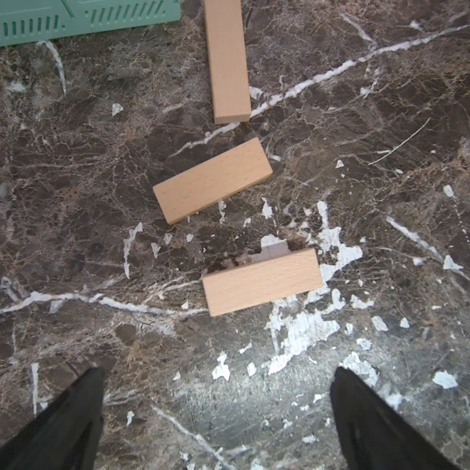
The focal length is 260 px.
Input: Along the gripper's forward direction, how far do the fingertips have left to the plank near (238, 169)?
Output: 0.14 metres
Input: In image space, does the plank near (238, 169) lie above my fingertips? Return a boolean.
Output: True
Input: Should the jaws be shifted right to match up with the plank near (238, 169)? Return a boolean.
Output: True
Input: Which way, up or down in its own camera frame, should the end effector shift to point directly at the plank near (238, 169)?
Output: Up
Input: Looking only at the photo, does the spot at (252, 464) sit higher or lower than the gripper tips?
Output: Lower
